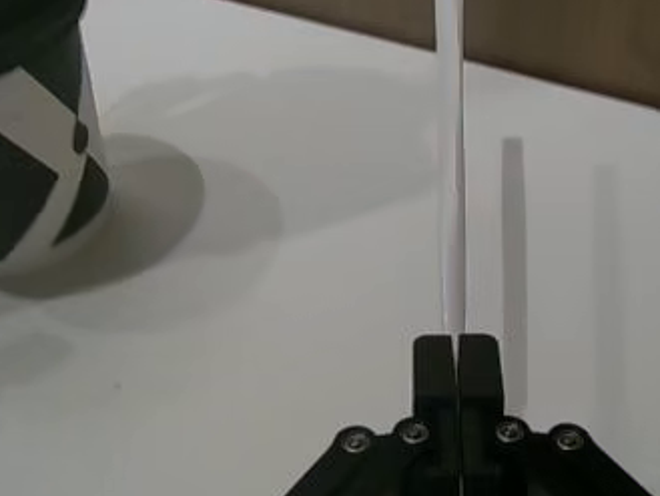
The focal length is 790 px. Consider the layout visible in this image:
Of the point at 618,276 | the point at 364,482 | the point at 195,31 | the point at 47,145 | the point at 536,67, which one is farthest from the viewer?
the point at 195,31

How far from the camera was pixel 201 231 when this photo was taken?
30.8cm

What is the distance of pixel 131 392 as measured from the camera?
0.855 feet

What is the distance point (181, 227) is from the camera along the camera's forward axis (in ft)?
1.015

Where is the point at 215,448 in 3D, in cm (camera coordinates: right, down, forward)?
(-3.5, 6.1, 24.5)

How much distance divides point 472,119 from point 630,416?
153mm

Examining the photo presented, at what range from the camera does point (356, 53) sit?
0.388m

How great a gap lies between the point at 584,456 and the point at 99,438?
0.160m

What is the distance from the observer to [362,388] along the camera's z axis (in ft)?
0.846

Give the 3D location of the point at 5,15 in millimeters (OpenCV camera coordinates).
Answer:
(-93, -67, 235)

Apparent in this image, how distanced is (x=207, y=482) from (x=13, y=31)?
0.144 meters

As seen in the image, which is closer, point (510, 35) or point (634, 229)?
point (634, 229)

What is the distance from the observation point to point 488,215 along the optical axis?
12.05 inches

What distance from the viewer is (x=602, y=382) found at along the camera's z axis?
0.257 m

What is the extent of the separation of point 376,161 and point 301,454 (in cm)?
13.6

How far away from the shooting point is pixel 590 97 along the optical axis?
0.351 meters

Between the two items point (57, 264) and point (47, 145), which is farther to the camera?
point (57, 264)

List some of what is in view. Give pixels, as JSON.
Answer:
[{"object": "straw", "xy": [450, 105]}]
